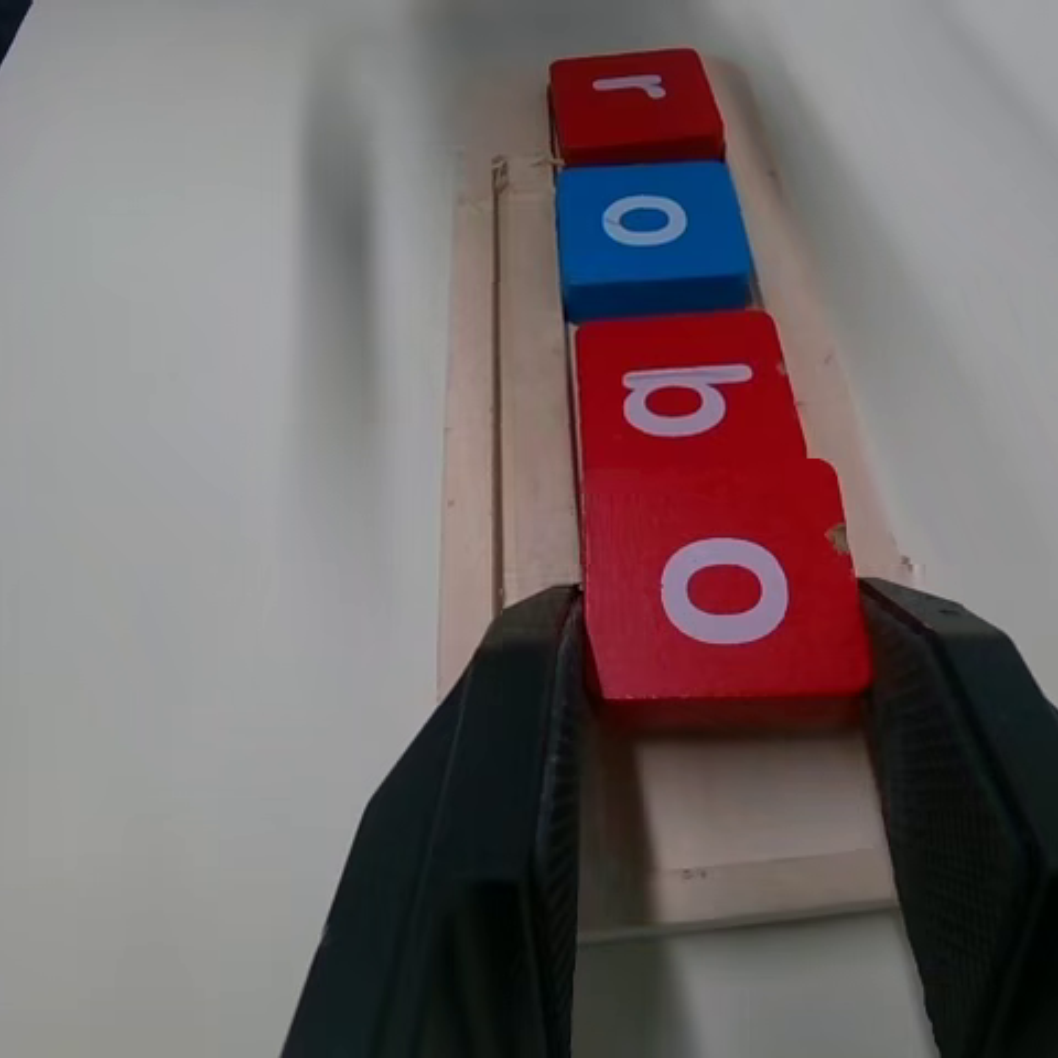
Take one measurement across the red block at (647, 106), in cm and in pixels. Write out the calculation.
Real size ≈ 3.1 cm
Edges: (553, 113), (716, 102)
Size in the image = sqrt((716 - 553)^2 + (113 - 102)^2) = 163 px
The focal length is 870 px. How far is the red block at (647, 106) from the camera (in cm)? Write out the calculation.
Distance from the camera = focal length * real size / size in the image = 870 * 3.1 / 163 = 16.5 cm
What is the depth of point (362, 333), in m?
0.16
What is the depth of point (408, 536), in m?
0.13
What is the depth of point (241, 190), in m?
0.18
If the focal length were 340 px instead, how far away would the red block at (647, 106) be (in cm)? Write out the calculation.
Distance from the camera = focal length * real size / size in the image = 340 * 3.1 / 163 = 6.5 cm
